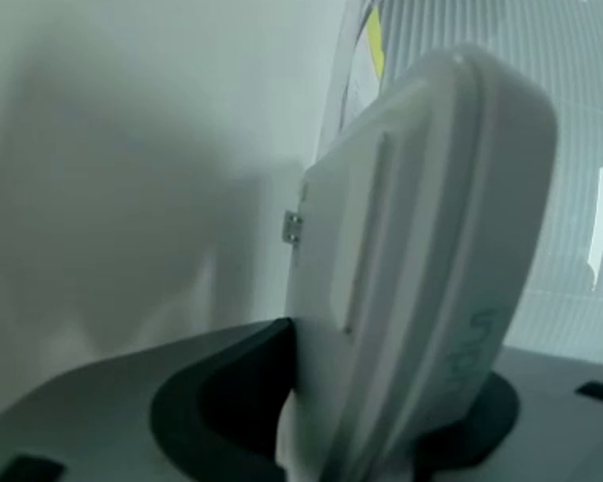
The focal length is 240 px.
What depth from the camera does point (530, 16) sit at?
0.191 metres

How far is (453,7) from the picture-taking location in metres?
0.250

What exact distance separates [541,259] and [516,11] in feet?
1.535

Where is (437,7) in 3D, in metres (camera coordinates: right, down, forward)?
(0.231, -0.421, 0.262)

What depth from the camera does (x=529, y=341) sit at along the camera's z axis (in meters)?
0.320

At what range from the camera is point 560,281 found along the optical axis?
10.99 inches

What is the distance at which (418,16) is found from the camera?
0.280 m

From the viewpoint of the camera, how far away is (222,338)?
0.091m

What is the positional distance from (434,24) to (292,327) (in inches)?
19.83

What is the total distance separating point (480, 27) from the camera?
0.795ft

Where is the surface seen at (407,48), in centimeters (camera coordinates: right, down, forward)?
(17.4, -33.3, 30.5)

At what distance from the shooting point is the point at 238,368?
0.253 ft

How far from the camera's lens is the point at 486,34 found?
24.1cm

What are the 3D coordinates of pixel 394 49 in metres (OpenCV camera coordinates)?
(0.152, -0.332, 0.313)
